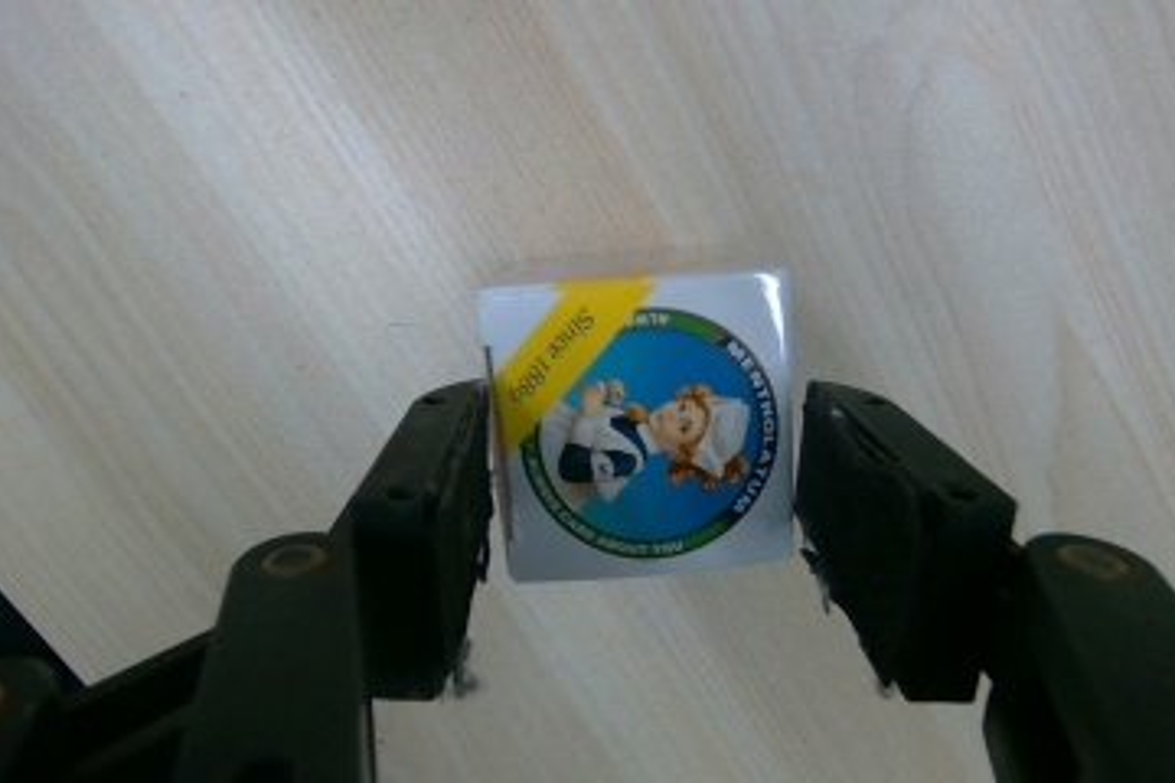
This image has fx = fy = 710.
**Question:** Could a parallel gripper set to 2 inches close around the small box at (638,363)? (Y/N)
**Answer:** Y

